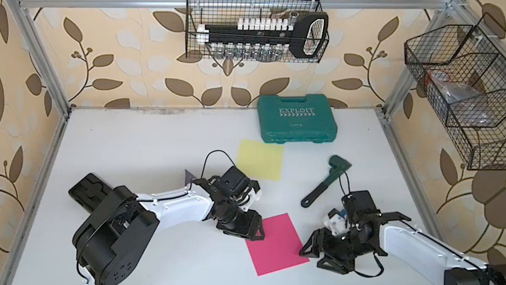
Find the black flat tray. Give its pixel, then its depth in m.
(93, 189), 1.014 m
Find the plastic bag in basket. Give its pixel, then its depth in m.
(466, 105), 0.711 m
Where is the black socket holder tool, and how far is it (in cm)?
(306, 33), 85.4 cm
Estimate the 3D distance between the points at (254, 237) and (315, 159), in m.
0.402
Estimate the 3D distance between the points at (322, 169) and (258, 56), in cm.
42.0
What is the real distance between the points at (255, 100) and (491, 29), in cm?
66.7
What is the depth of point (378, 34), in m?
1.036
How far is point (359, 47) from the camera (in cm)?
107.8
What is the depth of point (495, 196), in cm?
80.9
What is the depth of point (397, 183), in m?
1.045
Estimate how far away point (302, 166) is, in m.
1.071
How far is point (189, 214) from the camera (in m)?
0.617
